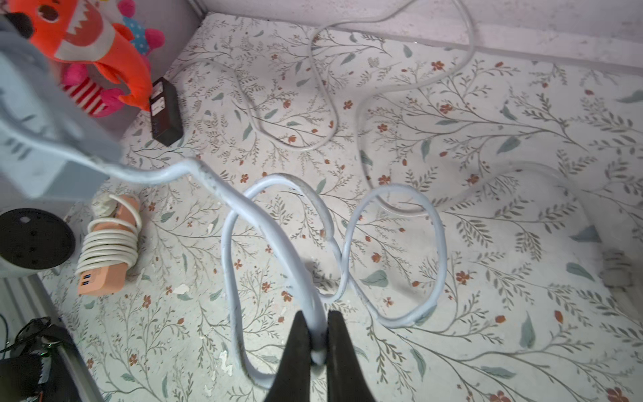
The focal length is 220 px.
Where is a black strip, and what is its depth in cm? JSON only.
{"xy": [164, 110], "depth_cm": 47.7}
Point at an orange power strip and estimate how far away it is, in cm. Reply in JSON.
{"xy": [108, 244], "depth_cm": 37.0}
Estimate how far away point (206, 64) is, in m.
0.539
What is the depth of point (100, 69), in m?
0.427
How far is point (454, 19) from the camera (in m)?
0.359
